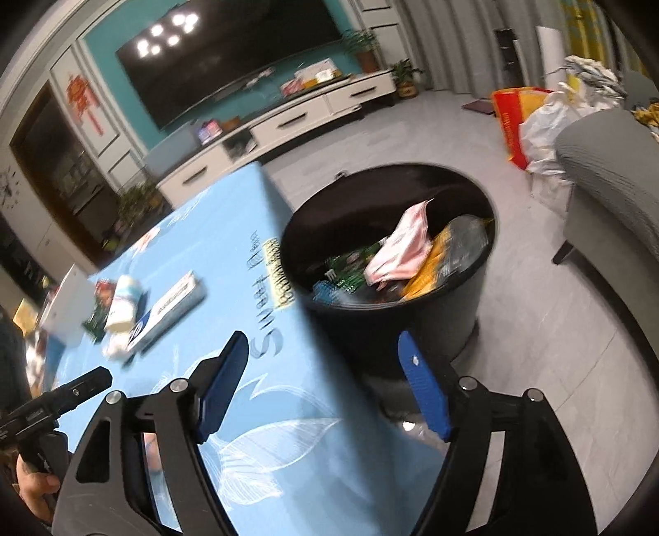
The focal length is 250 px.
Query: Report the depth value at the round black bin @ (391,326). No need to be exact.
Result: Approx. 18 cm
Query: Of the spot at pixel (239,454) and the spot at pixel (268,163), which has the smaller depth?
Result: The spot at pixel (239,454)
